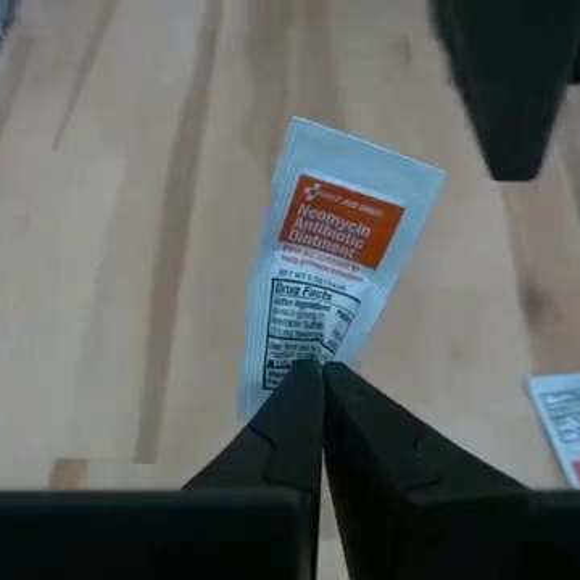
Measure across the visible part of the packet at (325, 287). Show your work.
Real size ~ 2.9 cm
Endpoints: (256, 262), (384, 309)
Size in pixels = sqrt((384 - 256)**2 + (309 - 262)**2) = 136 px
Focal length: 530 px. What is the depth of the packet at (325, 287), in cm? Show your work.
Depth = focal length * real size / size in pixels = 530 * 2.9 / 136 = 11.3 cm
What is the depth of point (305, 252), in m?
0.11
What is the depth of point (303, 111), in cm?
33.3
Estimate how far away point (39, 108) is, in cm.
32.9
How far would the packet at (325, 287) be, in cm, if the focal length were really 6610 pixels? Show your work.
Depth = focal length * real size / size in pixels = 6610 * 2.9 / 136 = 140.9 cm
